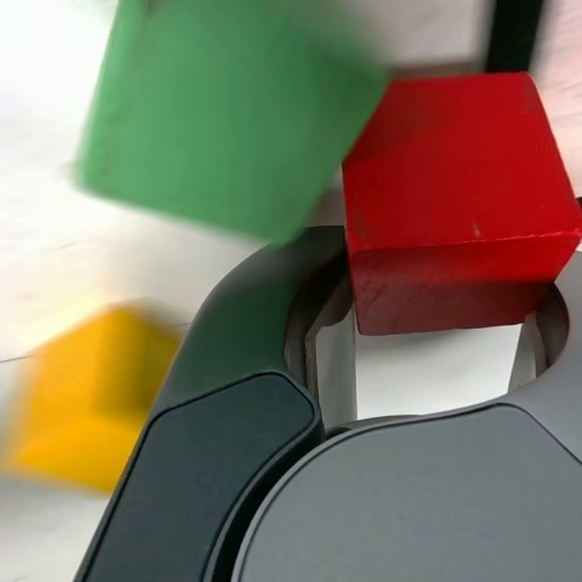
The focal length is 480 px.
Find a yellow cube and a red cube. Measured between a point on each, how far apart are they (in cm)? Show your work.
Yellow cube: at (87, 394), depth ≈ 13.2 cm
Red cube: at (456, 201), depth ≈ 8.2 cm
Difference across the image ≈ 10.1 cm
Depth difference = 13.2 - 8.2 = 5.0 cm
Distance = √(difference across the image² + depth difference²) = √(10.1² + 5.0²) = 11.3 cm
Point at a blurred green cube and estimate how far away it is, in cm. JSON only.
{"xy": [215, 115], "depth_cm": 7.6}
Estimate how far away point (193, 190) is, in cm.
8.4
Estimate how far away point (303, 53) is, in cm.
7.3
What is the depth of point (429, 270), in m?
0.085
